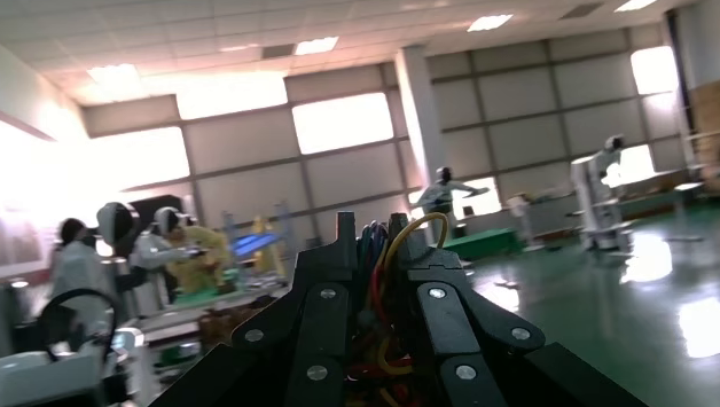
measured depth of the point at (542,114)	756cm.
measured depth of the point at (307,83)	693cm.
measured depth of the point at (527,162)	752cm.
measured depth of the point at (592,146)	769cm.
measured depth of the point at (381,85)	711cm.
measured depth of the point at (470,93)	739cm.
